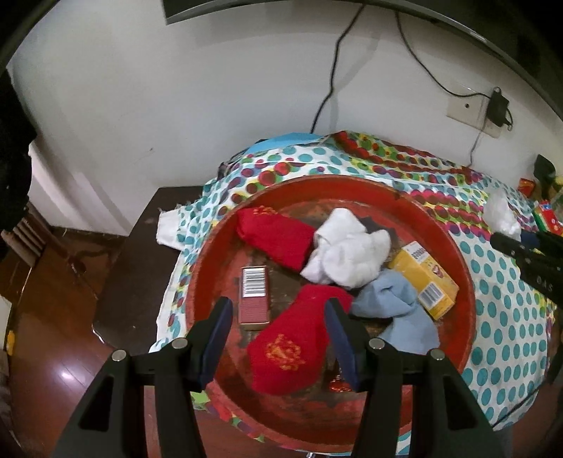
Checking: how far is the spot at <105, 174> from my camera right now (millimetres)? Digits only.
615
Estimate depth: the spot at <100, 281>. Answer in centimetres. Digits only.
92.2
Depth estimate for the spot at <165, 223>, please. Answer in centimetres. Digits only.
51.2
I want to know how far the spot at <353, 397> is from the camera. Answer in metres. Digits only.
0.163
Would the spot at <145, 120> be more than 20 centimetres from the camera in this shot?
yes
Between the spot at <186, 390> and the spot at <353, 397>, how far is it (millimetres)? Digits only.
185
